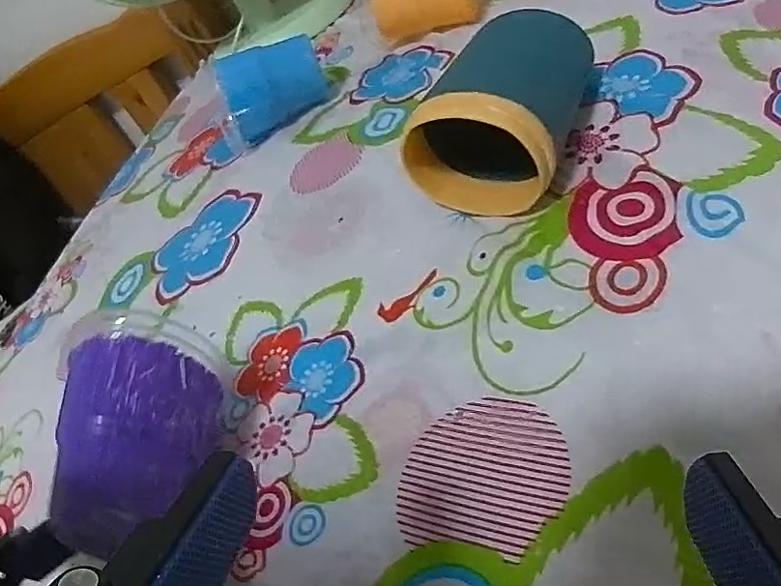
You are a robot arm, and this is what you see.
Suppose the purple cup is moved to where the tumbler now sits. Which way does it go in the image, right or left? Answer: right
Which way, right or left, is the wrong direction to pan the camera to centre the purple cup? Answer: right
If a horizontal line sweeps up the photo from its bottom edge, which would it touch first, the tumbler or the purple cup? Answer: the purple cup
